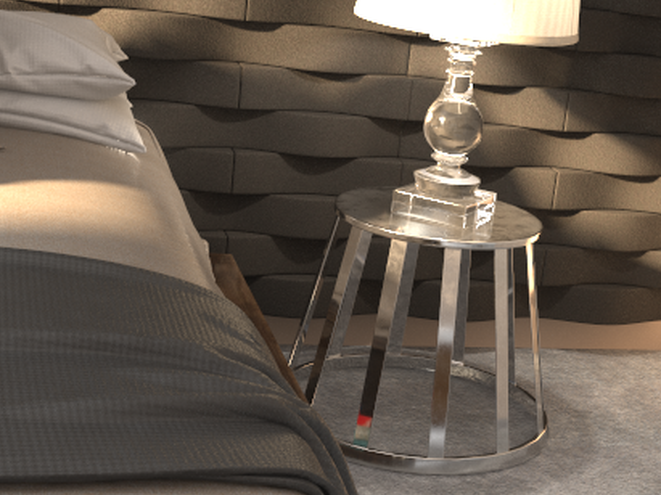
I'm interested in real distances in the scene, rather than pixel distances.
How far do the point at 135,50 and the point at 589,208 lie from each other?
1185mm

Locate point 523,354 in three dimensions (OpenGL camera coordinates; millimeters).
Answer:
(499, -277, -3629)

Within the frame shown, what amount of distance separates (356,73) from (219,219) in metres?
0.47

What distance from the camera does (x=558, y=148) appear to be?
3.48 m

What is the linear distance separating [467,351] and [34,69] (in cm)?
142

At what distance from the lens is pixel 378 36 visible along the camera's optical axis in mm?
3284

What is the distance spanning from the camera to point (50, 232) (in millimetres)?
2095

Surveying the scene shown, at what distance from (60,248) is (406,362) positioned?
60.6 inches

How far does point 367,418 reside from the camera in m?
2.87

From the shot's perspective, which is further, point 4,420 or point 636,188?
point 636,188

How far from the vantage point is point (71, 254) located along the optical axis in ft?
6.61

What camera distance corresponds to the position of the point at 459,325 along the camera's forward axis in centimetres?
337

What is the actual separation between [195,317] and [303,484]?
0.44 metres

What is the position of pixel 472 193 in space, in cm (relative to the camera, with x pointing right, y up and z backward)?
(30, 11, -296)

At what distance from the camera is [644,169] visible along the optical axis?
11.5 ft

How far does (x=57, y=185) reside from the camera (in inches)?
92.4

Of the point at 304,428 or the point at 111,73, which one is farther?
the point at 111,73

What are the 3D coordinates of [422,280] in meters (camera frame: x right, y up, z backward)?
(0.23, -0.08, -3.49)

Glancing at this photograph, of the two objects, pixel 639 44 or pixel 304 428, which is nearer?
pixel 304 428

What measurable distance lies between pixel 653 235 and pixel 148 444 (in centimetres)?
239

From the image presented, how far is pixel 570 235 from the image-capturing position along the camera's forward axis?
354cm

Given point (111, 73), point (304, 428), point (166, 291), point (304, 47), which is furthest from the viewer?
point (304, 47)

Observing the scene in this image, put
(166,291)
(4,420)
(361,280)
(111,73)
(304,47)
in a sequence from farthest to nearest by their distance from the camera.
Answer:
(361,280) > (304,47) > (111,73) > (166,291) > (4,420)
